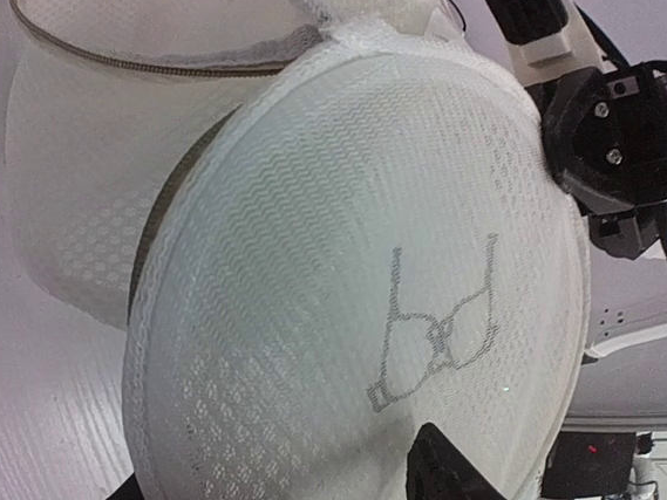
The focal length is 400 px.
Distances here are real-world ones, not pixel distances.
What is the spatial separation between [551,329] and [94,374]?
21.5 centimetres

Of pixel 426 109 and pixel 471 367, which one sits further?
pixel 471 367

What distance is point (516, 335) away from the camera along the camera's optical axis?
113 mm

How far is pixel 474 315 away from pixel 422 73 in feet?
0.205

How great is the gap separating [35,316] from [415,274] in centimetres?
18.7

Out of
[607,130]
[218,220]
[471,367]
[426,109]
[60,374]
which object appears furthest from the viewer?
[60,374]

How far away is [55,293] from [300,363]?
0.170 m

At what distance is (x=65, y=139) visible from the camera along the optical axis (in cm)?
18.1

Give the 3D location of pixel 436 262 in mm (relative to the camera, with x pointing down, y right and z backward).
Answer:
(3, 24, -92)

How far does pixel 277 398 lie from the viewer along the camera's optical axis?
6.9cm

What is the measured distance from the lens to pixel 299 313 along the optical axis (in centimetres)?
7.1

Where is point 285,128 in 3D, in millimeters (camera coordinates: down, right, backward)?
(-21, -8, -65)

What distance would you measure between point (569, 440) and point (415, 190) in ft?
6.813

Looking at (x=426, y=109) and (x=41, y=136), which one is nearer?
(x=426, y=109)

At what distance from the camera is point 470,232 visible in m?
0.097

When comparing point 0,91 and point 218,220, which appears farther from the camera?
point 0,91

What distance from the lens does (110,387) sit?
187 mm

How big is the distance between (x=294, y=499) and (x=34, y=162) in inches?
7.98

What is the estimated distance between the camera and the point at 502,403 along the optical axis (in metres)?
0.113

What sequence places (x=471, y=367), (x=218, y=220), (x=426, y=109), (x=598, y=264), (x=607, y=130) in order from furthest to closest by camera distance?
(x=598, y=264), (x=607, y=130), (x=471, y=367), (x=426, y=109), (x=218, y=220)

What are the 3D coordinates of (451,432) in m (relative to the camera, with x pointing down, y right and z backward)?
(0.051, 0.034, -0.102)

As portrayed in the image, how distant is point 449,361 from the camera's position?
9.8 centimetres

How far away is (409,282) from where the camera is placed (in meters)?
0.087
